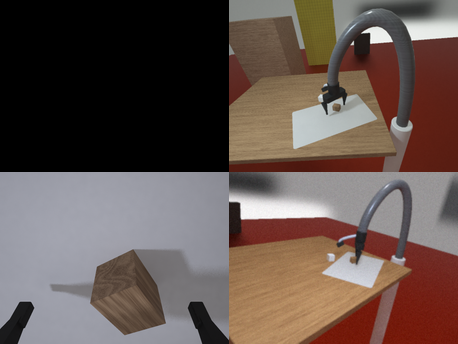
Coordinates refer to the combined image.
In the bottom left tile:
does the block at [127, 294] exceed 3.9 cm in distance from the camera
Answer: Yes
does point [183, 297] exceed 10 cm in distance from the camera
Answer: Yes
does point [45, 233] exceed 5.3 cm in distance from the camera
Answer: Yes
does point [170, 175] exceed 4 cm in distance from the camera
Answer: Yes
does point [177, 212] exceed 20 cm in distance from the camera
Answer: No
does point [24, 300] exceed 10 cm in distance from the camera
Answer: Yes
